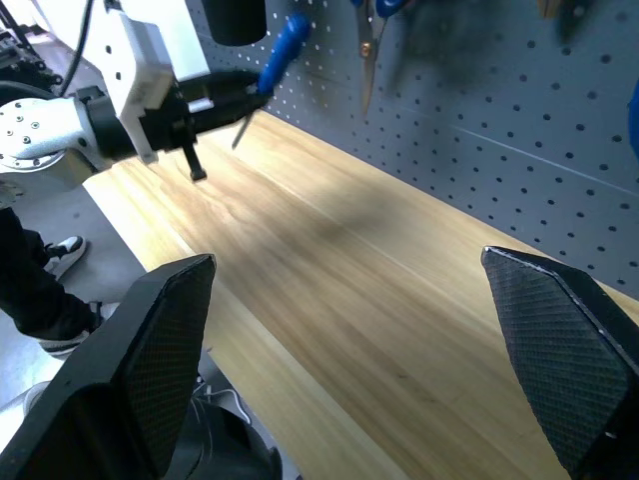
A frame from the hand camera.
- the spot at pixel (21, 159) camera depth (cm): 26.2
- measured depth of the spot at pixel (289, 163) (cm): 54.2
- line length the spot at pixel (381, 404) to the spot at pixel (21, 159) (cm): 31.4
